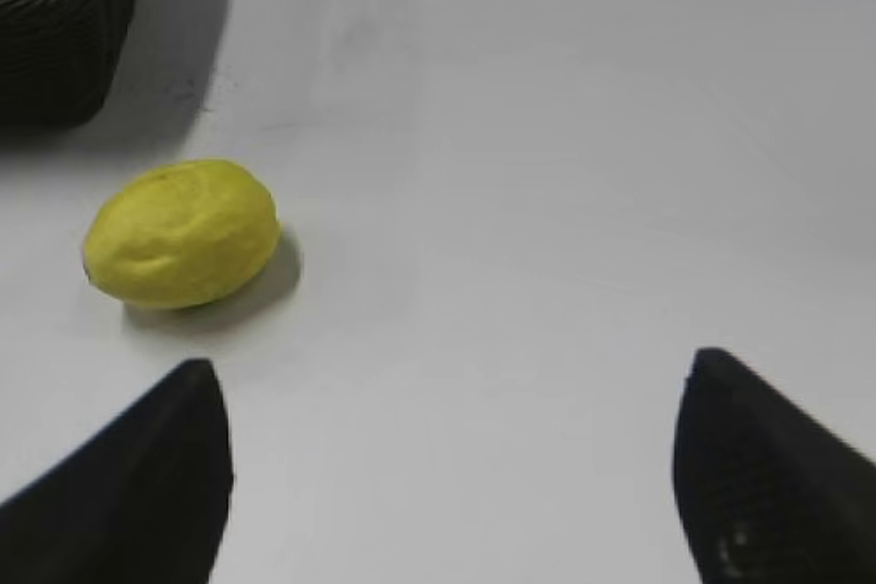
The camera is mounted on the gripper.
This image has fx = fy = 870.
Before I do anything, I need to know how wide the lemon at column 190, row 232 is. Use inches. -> 3.1 inches
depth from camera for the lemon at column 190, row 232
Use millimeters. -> 353 millimeters
